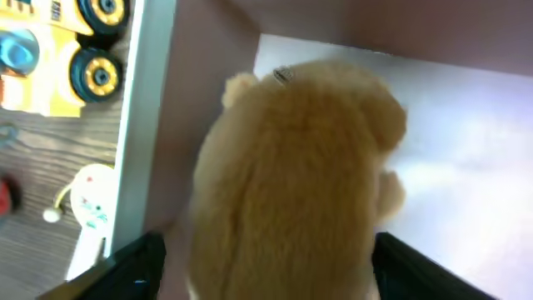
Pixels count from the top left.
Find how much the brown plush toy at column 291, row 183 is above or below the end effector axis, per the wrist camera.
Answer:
3.1 cm up.
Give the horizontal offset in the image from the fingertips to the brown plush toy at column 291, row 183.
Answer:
0.8 cm right.
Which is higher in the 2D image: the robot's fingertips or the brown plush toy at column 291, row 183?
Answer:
The brown plush toy at column 291, row 183.
